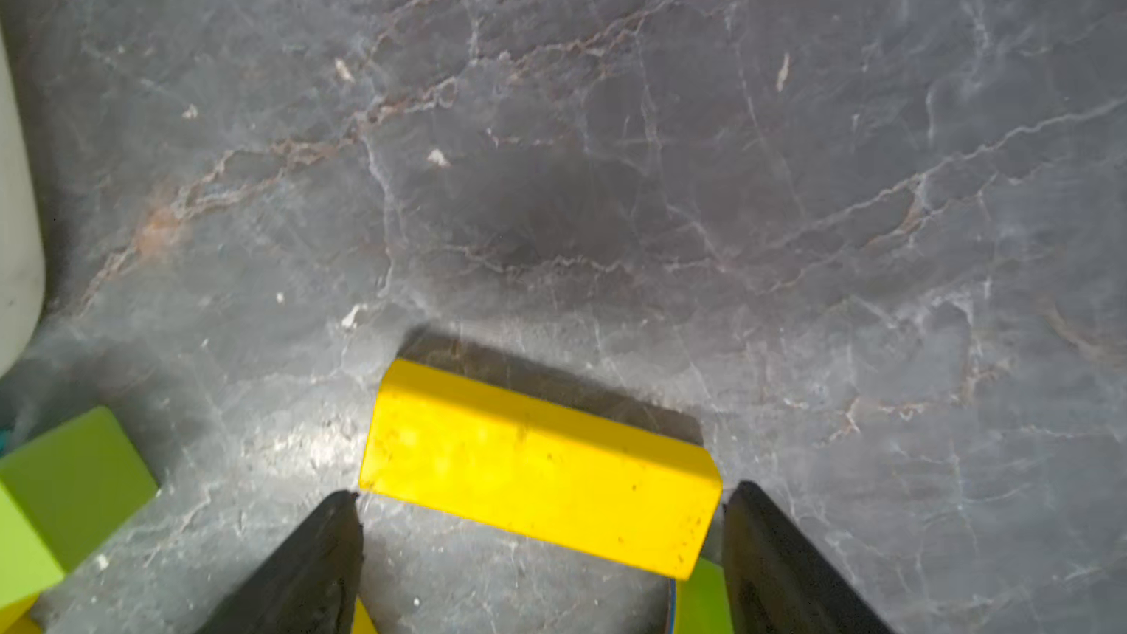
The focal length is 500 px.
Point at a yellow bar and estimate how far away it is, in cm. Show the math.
Location: (485, 454)
Edge pixels: (372, 421), (710, 519)
Apparent size = √((710 - 372)² + (519 - 421)²) = 352 px
Physical size ≈ 8.9 cm
Depth = focal length · physical size / apparent size = 500 · 8.9 / 352 = 12.6 cm
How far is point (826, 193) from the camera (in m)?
0.12
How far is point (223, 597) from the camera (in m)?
0.15
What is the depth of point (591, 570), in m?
0.15
